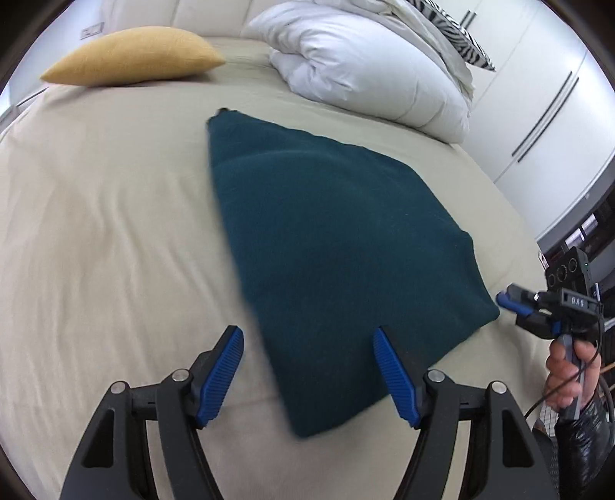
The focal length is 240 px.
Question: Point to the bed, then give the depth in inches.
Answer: 115,231, 4.9 inches

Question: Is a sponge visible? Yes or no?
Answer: no

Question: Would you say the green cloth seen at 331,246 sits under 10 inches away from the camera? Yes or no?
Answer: yes

